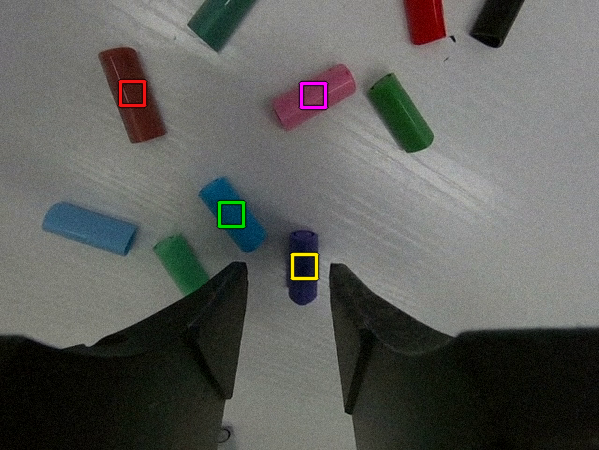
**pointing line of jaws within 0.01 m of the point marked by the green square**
no

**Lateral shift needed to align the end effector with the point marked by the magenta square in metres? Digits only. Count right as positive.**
0.010

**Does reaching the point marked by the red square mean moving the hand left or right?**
left

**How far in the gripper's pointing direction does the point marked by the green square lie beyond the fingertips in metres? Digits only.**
0.015

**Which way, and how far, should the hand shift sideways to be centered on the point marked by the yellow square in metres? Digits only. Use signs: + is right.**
0.006

